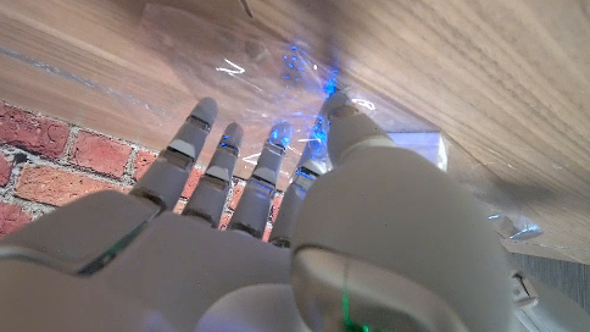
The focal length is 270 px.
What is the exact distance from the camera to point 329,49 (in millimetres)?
129

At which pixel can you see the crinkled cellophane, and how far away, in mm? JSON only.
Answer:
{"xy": [199, 37], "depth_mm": 131}

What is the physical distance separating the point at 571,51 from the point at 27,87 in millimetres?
444

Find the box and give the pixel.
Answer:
(421,148)

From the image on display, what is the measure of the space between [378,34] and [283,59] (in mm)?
43

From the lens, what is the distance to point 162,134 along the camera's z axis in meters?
0.358

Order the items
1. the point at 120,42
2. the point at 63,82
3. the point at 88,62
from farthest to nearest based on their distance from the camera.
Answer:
the point at 63,82 > the point at 88,62 > the point at 120,42

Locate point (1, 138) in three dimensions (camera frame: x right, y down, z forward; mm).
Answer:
(-453, -39, 368)

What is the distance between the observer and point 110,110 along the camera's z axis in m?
0.296

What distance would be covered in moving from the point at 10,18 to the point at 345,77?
21.0 cm

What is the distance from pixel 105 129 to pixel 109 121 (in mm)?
82

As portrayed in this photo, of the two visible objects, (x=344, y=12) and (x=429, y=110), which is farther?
(x=429, y=110)

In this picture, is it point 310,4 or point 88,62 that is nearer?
point 310,4

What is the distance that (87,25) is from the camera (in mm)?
144

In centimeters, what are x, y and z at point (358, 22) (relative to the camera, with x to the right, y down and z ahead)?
(2.4, -5.2, 11.0)

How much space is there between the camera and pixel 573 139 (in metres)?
0.166

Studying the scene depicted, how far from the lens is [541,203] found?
294 mm

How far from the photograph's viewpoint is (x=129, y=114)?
29.3 cm

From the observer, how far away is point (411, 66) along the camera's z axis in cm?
13.0
